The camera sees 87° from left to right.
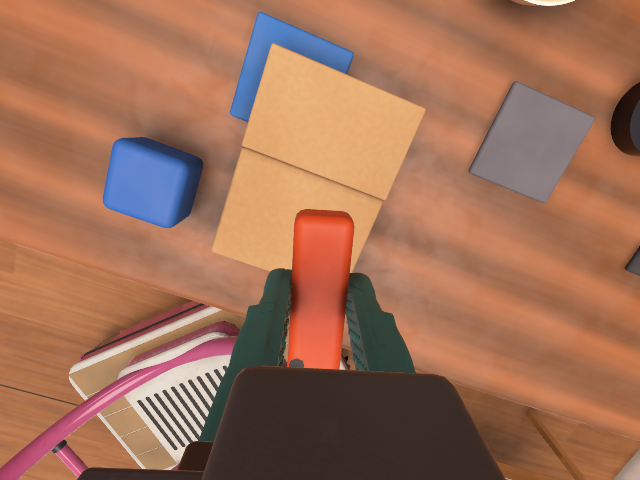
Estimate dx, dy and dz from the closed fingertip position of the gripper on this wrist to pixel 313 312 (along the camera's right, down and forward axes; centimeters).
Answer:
(-0.2, 1.0, -1.4)

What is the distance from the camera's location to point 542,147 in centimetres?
30.6

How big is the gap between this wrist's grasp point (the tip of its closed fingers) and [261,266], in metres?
0.155

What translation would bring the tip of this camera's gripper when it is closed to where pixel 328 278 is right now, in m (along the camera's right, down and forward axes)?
(0.004, -0.006, -0.019)

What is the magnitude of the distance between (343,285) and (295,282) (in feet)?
0.070

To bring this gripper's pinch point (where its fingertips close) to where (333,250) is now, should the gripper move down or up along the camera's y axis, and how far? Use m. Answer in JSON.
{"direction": "up", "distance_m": 0.018}

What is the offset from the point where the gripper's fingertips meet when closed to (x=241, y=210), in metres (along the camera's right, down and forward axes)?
(-0.068, -0.049, 0.129)

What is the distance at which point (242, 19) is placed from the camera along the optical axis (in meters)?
0.276

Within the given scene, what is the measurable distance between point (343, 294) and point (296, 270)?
24 mm

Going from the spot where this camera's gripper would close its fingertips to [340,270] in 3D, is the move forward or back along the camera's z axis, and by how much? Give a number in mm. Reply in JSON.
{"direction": "back", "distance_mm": 20}

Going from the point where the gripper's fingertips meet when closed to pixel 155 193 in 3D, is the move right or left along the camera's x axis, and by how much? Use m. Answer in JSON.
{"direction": "left", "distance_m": 0.129}

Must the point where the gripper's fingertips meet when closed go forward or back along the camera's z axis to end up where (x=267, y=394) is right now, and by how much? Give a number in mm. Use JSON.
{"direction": "back", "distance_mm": 125}

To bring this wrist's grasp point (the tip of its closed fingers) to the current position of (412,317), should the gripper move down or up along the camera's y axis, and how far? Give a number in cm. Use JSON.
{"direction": "down", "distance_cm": 6.1}

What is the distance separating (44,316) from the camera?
1191 mm

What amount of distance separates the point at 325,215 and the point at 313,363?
0.236 feet

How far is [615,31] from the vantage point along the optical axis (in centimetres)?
28.4

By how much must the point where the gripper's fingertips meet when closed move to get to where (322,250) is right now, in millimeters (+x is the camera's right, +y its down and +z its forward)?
(2, -18, -23)

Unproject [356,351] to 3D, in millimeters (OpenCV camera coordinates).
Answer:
(13, 39, 118)

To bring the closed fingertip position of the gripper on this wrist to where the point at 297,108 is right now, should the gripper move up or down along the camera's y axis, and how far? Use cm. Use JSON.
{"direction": "up", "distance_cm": 12.7}

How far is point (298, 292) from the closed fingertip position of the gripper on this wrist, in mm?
19
